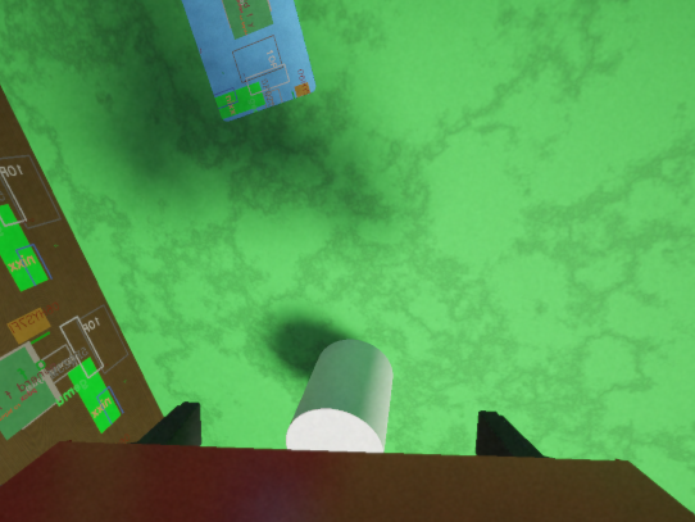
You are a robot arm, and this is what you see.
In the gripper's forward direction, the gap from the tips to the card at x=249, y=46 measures 0.093 m.
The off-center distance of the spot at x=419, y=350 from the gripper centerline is 0.049 m right.
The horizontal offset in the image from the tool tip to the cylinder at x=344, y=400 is 0.003 m right.
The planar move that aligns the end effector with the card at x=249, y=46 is 0.045 m left and 0.153 m up.
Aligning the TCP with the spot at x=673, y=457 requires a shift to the right.
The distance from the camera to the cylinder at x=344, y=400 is 0.202 m.
